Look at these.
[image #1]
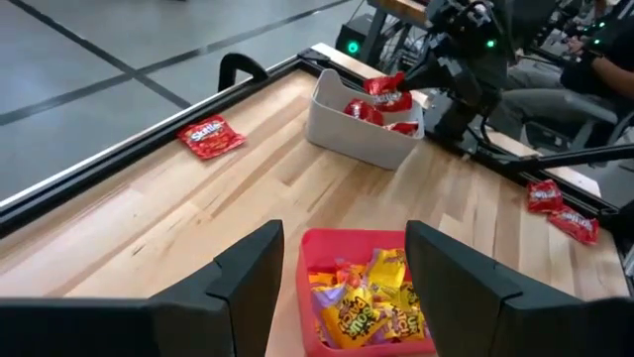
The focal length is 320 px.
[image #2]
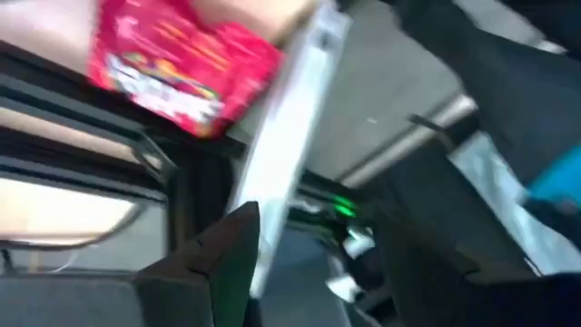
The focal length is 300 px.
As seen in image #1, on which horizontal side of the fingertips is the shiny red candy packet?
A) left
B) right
A)
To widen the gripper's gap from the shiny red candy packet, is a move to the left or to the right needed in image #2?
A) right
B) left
A)
